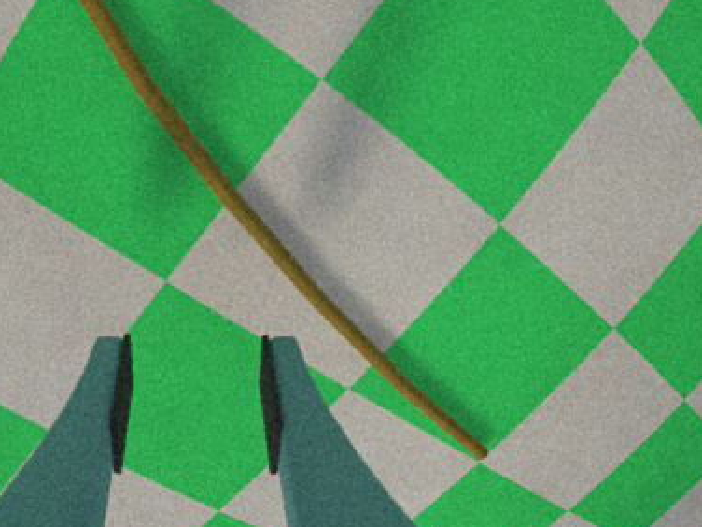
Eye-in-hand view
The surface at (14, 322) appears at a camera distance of 0.116 meters.
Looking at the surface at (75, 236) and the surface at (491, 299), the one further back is the surface at (491, 299).
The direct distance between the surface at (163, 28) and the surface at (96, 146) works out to 0.024 meters.
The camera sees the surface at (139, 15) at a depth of 0.096 meters.
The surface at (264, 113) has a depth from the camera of 0.109 meters.
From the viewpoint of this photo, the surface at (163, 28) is 0.098 meters away.
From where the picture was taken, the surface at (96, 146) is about 0.105 meters away.
